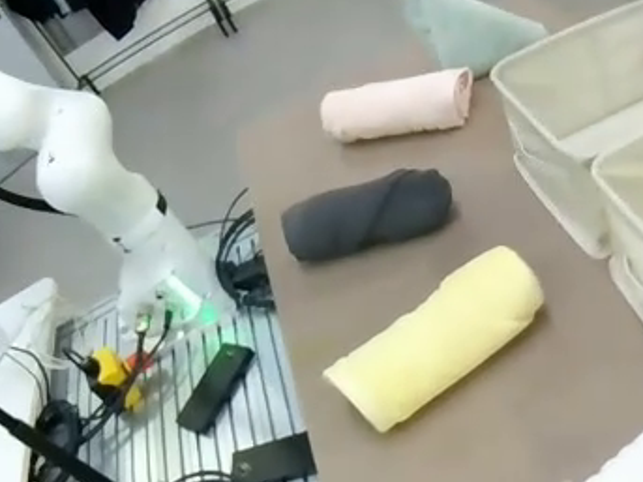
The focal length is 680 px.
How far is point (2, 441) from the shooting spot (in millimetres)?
1039

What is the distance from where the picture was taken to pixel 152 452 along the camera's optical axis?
0.970 metres

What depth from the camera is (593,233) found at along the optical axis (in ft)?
2.236

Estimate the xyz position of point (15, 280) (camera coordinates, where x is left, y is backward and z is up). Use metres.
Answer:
(1.545, -3.213, -0.168)

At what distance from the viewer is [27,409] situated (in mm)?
1074

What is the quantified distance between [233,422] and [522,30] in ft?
2.379

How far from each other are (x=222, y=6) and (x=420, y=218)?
3.855 m

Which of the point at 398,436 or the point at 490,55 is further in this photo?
the point at 490,55

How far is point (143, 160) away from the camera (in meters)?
3.370

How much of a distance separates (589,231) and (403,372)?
256 mm

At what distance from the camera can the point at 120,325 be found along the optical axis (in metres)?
1.184

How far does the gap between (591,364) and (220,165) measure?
8.185 feet

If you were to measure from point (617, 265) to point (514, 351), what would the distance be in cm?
13.6

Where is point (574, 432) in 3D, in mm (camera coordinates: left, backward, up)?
(-226, -563, -168)

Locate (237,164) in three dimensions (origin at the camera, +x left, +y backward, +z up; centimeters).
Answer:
(36.2, -291.0, 33.3)

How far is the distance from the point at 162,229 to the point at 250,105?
2.256m

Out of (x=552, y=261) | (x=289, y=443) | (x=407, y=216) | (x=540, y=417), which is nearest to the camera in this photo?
(x=540, y=417)

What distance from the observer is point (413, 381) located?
0.616 m

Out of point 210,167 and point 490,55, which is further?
point 210,167

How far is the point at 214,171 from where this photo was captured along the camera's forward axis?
294.5 centimetres

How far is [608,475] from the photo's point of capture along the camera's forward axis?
1.495ft

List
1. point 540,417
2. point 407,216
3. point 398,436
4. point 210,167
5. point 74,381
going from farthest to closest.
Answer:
point 210,167, point 74,381, point 407,216, point 398,436, point 540,417
